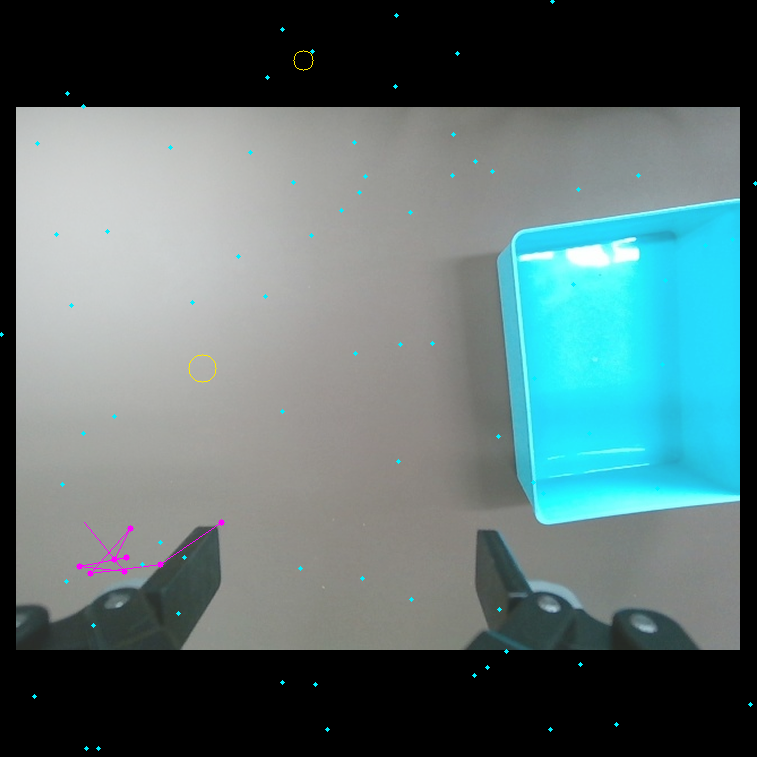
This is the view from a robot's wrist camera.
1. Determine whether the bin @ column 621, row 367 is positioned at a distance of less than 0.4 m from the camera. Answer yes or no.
no
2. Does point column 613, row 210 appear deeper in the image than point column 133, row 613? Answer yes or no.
yes
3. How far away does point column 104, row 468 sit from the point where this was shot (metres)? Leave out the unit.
0.589
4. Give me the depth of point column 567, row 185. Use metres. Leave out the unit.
0.530
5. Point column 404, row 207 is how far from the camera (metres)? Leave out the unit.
0.536
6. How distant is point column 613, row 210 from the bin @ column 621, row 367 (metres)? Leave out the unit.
0.195
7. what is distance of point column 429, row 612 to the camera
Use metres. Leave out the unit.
0.612
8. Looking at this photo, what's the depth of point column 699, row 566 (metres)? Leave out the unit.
0.595
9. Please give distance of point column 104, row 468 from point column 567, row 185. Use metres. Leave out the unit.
0.702
